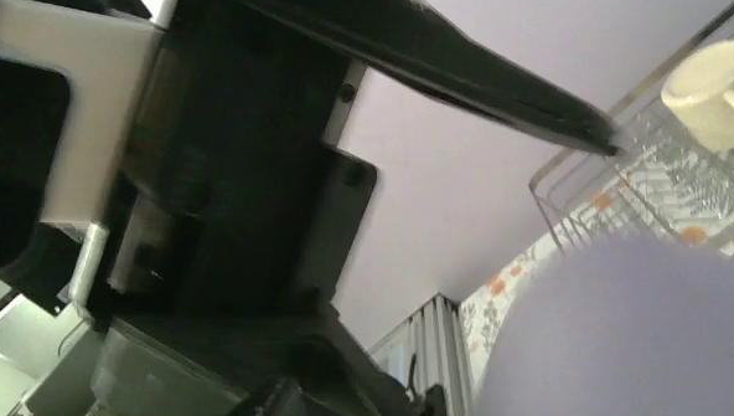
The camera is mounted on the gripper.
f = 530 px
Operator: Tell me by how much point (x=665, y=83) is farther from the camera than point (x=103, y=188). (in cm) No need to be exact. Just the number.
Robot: 47
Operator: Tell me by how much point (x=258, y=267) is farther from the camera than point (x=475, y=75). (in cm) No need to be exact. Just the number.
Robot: 6
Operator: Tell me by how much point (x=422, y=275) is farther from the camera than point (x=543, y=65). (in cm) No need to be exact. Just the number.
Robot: 18
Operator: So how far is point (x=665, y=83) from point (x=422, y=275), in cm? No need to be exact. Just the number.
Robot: 49
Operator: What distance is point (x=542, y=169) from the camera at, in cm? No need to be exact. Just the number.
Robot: 82
